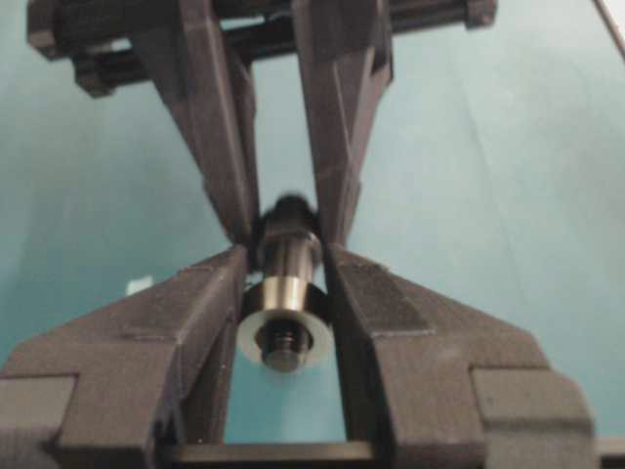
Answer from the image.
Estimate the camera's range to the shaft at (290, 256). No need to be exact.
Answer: 16 centimetres
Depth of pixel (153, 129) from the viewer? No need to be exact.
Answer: 33 centimetres
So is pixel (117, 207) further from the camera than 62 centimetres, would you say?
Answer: No
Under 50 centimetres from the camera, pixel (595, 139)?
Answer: Yes
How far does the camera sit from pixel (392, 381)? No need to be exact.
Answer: 8 centimetres
